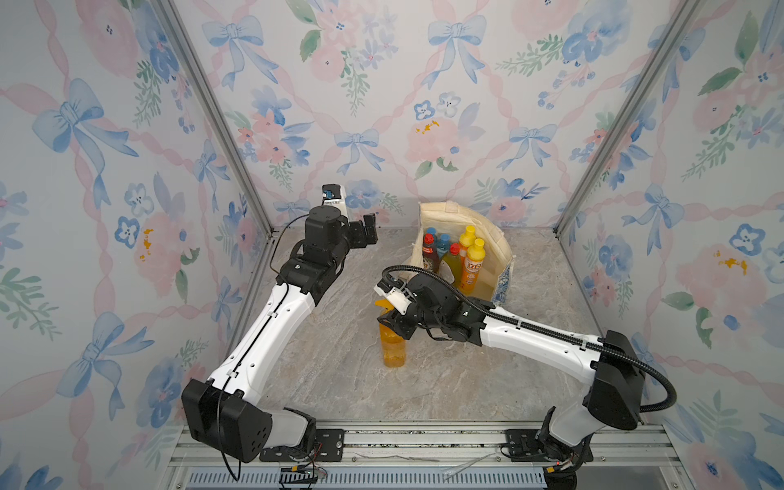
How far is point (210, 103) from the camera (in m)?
0.85
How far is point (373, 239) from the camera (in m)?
0.68
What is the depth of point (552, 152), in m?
1.02
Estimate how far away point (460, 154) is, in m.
1.03
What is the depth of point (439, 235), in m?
1.02
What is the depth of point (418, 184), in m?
1.12
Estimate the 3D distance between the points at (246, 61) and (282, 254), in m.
0.61
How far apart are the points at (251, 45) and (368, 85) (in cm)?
31.0
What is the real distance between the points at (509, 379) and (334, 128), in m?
0.92
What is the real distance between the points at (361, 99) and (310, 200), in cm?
43.3
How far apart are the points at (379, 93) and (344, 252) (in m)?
0.54
